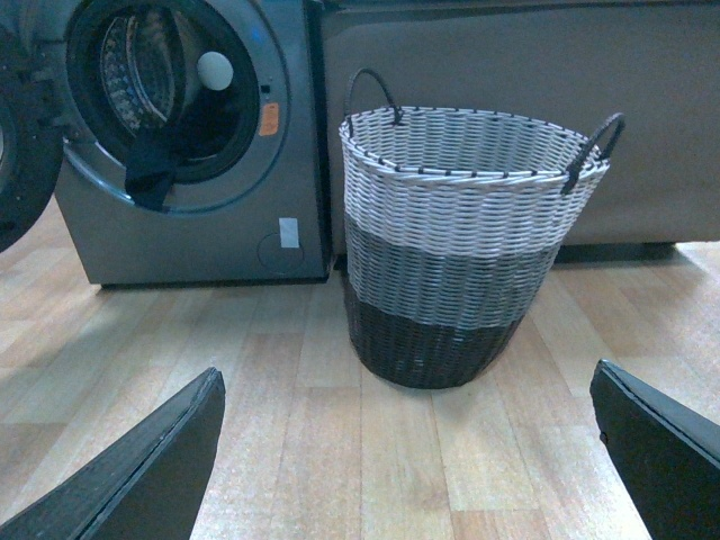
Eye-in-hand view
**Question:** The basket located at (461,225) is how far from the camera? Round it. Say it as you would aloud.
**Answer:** sixty-four centimetres

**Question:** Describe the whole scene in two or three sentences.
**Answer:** A woven basket with bands of white, grey and black and two dark handles stands on a light wood floor. Behind it is a grey front-loading washing machine with its round door open, next to a plain grey panel. Two dark gripper fingers show at the lower left and lower right edges.

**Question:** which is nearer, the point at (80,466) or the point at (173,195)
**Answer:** the point at (80,466)

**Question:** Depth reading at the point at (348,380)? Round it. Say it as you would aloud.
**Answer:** eighty-five centimetres

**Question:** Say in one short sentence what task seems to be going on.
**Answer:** The gripper seems to be doing a laundry task with the basket and the washing machine.

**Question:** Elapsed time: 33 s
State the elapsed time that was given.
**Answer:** 33 seconds

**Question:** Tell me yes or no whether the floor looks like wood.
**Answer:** Yes, the floor has a light wood look.

